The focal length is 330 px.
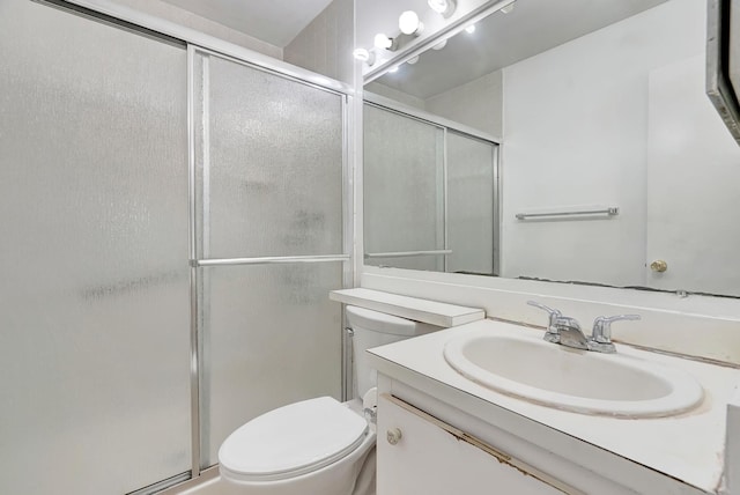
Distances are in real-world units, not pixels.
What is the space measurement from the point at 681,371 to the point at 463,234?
2.68 feet

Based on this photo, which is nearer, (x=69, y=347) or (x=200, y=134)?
(x=69, y=347)

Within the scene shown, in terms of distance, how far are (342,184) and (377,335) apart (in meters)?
0.91

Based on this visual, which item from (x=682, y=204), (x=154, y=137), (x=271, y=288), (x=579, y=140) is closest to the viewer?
(x=682, y=204)

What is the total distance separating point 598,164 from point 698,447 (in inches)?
30.1

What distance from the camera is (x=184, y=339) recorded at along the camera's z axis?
53.1 inches

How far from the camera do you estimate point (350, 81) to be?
1.84m

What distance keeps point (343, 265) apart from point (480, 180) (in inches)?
33.7

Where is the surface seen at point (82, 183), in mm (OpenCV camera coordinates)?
(-987, -220, 1148)

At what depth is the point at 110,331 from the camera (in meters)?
1.21

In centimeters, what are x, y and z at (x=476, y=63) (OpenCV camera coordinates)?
(41, -71, 129)

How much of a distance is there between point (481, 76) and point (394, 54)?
0.52 metres

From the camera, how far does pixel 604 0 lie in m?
0.96

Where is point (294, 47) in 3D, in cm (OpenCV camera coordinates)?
(-53, -140, 234)

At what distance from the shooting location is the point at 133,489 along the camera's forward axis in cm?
125

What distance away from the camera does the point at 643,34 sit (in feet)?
2.92

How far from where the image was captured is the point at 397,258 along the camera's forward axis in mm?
1683

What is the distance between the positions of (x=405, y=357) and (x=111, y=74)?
55.0 inches

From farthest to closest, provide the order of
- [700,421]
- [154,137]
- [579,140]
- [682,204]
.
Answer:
[154,137]
[579,140]
[682,204]
[700,421]

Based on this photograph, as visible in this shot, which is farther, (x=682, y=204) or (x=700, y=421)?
(x=682, y=204)

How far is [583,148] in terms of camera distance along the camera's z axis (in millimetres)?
1006

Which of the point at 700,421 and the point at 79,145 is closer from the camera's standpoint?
the point at 700,421

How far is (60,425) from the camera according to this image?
113 cm
